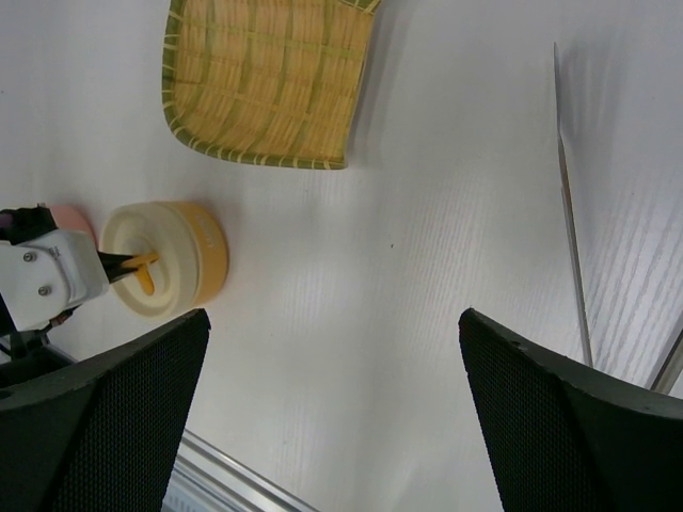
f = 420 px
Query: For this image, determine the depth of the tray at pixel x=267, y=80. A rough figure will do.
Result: 37 centimetres.
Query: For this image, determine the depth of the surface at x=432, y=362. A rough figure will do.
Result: 34 centimetres.
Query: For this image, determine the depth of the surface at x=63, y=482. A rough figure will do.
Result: 7 centimetres.
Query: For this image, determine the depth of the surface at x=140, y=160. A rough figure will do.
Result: 48 centimetres.
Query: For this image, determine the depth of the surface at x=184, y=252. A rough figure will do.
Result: 39 centimetres.
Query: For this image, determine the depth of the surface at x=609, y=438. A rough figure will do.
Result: 7 centimetres.
